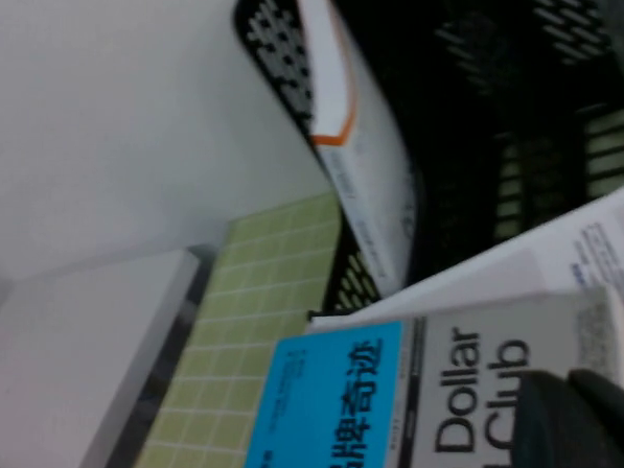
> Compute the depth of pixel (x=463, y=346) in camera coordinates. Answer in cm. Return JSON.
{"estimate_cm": 33.3}
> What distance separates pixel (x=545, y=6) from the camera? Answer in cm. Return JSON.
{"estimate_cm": 51.8}
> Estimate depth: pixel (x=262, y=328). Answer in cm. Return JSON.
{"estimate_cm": 68.3}
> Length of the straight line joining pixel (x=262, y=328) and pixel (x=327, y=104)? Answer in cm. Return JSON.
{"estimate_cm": 36.4}
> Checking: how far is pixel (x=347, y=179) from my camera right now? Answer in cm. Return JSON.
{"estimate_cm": 38.3}
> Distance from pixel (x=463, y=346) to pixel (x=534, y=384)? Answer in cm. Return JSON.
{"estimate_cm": 23.3}
